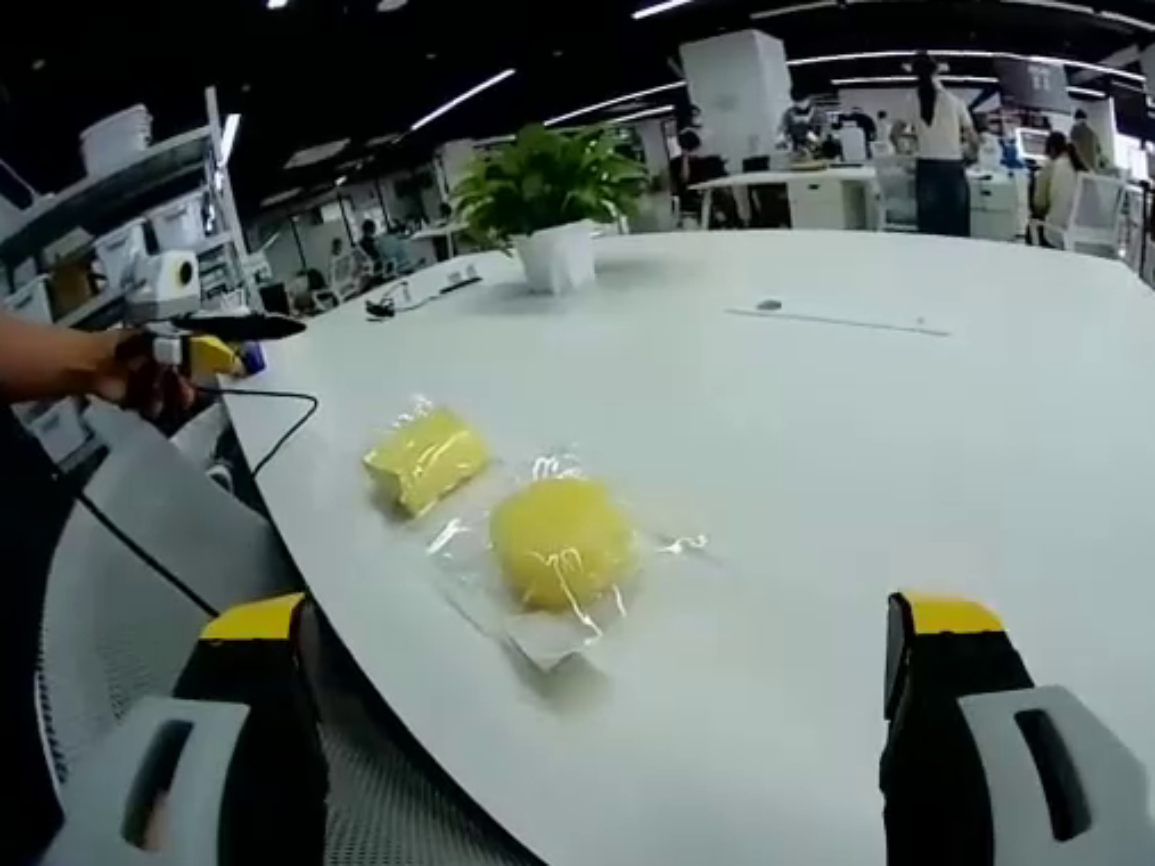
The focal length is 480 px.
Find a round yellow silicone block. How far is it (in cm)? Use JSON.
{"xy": [561, 536], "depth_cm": 24.3}
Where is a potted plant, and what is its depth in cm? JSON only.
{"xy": [531, 197], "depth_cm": 77.9}
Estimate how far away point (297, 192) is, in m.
4.894
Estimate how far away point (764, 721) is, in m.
0.160
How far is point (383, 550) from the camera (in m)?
0.317
